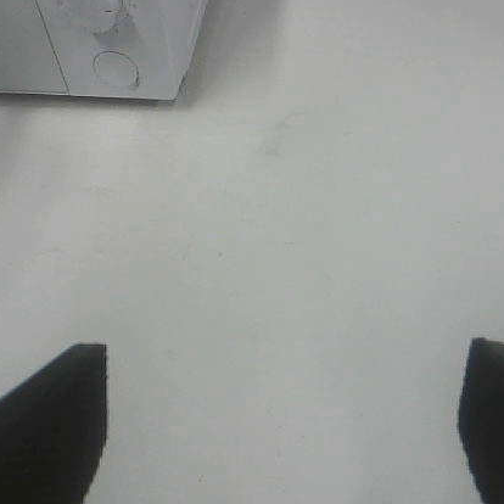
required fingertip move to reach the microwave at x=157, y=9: left by 8.6 cm; up by 6.1 cm; forward by 38.4 cm
